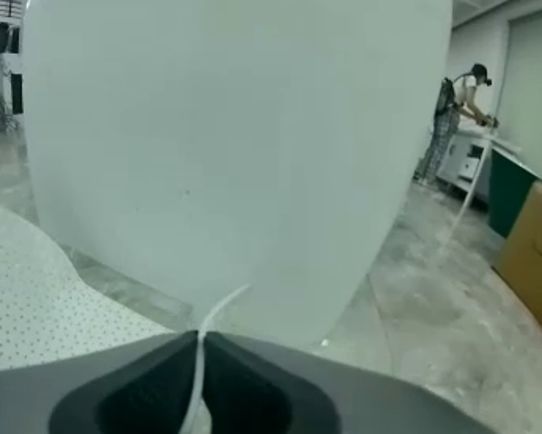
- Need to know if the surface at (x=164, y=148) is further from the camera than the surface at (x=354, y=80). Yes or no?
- Yes
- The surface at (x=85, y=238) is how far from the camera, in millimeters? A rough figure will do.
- Maybe 417 millimetres.
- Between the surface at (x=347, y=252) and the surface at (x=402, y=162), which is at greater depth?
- The surface at (x=347, y=252).
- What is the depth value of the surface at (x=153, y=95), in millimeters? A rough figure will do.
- About 276 millimetres from the camera.
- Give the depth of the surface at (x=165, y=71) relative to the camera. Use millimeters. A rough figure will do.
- Maybe 260 millimetres.
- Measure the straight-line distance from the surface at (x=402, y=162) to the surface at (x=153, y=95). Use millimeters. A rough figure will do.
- Close to 330 millimetres.
